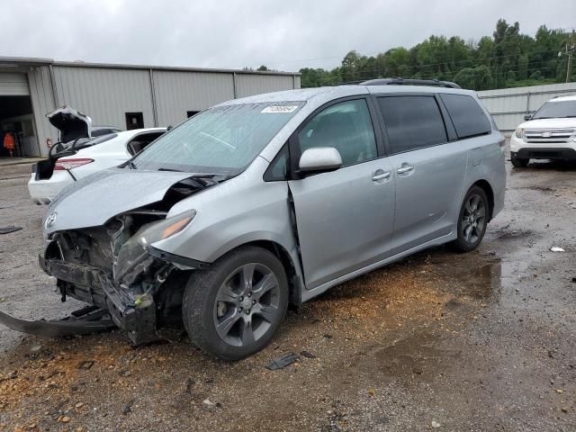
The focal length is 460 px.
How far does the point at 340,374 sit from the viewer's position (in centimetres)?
300

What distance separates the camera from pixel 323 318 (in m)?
3.80

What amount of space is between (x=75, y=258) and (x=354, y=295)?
2357 millimetres

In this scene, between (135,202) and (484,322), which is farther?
(484,322)

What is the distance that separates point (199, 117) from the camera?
14.5 feet

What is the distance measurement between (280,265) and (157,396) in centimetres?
114

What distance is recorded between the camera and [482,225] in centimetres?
548

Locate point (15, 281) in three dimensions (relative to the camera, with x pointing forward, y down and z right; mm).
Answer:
(4941, 696, -2903)

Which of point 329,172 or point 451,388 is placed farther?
point 329,172

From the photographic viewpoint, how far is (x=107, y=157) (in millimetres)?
7070

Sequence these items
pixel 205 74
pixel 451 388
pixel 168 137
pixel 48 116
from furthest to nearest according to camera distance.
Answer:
pixel 205 74 → pixel 48 116 → pixel 168 137 → pixel 451 388

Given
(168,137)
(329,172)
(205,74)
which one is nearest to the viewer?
(329,172)

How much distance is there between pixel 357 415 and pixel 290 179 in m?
1.61

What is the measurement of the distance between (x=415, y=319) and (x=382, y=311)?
0.28m

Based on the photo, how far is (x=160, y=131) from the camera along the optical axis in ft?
25.4

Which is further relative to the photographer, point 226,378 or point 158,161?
point 158,161

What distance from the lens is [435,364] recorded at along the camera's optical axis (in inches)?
121

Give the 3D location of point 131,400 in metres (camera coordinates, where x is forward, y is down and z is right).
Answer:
(2.79, 1.11, -0.94)

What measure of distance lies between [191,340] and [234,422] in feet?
2.56

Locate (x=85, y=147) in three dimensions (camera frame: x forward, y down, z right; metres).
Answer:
(7.17, -1.07, -3.14)

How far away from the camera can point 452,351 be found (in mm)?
3240

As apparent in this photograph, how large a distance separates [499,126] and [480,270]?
3076 cm

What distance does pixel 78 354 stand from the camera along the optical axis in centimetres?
333
